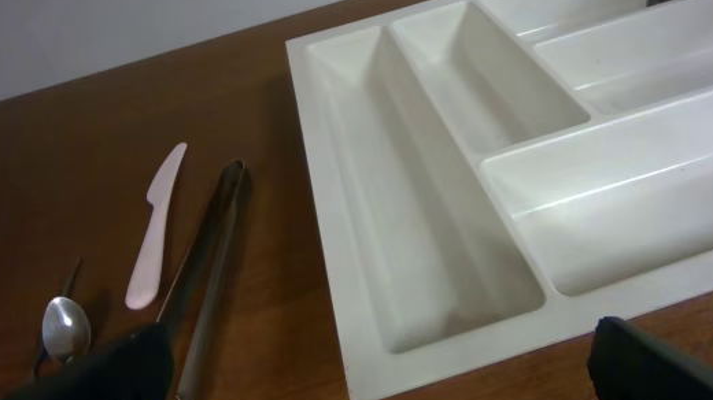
Roughly how far is the spot at x=606, y=360 from the spot at x=668, y=54 in the actual scene? Reply in plain English.
Answer: I'd say 0.358 m.
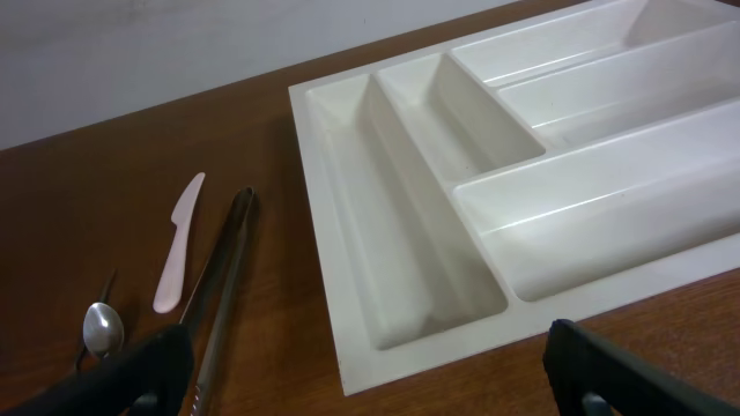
Roughly how far is the spot at x=207, y=66 from the spot at x=463, y=282 in the actual scene? Reply in plain English.
Answer: I'd say 0.488 m.
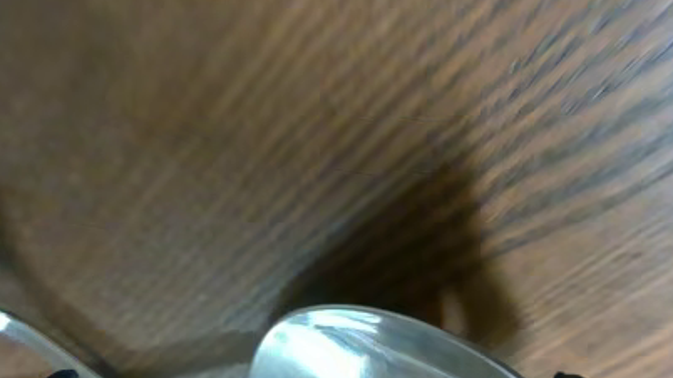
Roughly how far is the spot at x=486, y=251 from the spot at x=501, y=181 in the actual scene? Reply in plain English.
Answer: I'd say 0.014 m.
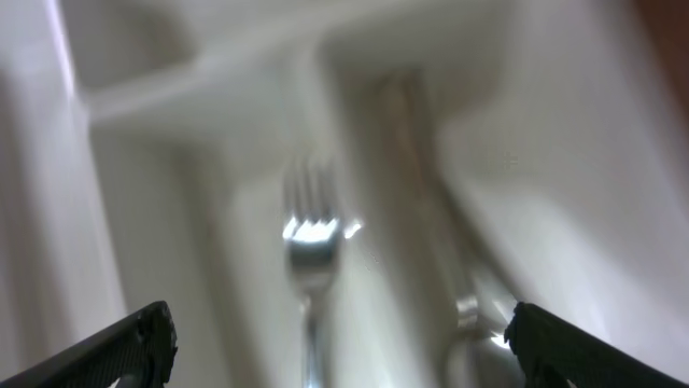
Roughly how far is the spot at x=22, y=294 from the spot at x=23, y=17 in the actual scene? Reply in plain English.
Answer: I'd say 0.162 m.
